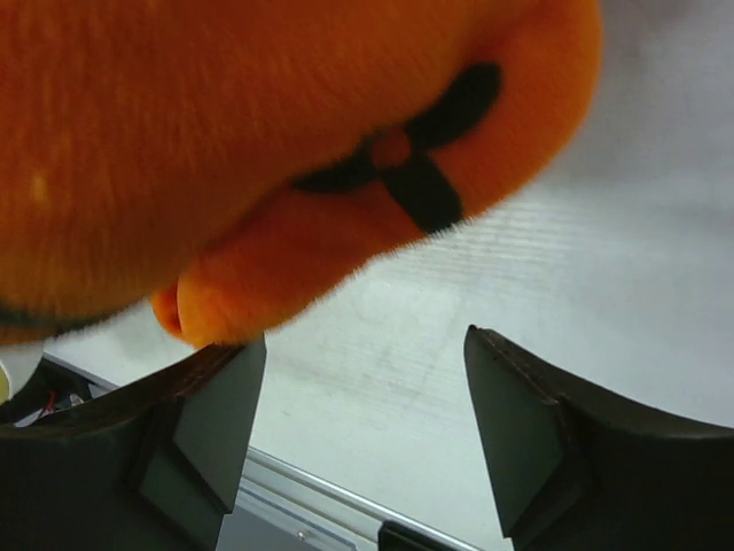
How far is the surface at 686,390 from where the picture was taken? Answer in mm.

206 mm

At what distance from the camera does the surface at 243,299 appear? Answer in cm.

10.6 cm

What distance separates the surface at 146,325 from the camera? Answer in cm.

41.8 cm

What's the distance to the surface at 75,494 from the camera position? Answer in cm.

5.6 cm

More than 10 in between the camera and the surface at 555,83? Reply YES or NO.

NO

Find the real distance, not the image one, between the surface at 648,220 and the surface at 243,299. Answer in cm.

17.4 cm

